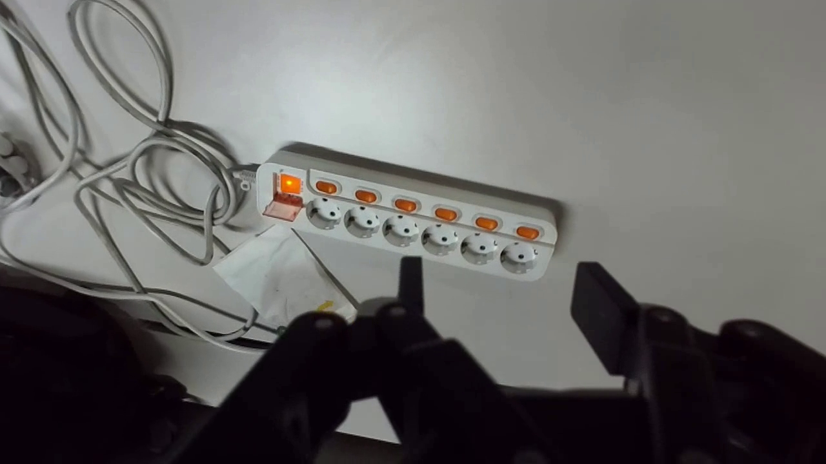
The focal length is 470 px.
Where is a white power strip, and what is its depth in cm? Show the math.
Pixel: (351, 198)
Edge pixels: (256, 178), (554, 245)
Span in pixels = √((554 − 256)² + (245 − 178)²) = 305 px
Physical span ≈ 31.4 cm
Distance from the camera = focal length × physical span / span in pixels = 470 × 31.4 / 305 = 48.4 cm
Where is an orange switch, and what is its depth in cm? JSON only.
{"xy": [529, 232], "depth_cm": 47.4}
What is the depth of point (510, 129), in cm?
46.0
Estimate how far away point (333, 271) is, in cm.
58.4
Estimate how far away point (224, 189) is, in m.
0.527
